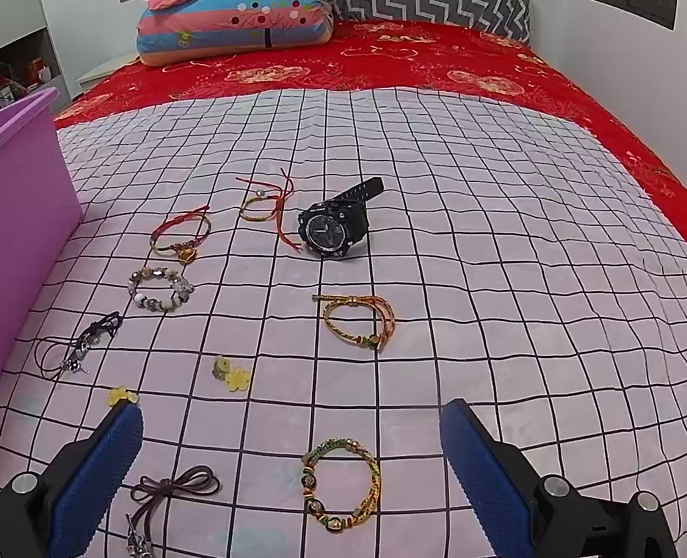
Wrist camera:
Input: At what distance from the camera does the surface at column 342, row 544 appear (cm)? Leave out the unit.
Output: 19.4
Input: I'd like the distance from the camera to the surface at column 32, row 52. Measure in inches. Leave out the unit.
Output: 57.7
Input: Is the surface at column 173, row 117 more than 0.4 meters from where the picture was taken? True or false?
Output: true
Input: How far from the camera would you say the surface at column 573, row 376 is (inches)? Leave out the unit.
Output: 10.7
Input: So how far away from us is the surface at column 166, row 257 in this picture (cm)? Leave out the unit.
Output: 36.9
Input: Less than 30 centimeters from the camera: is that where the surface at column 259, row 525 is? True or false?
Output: true
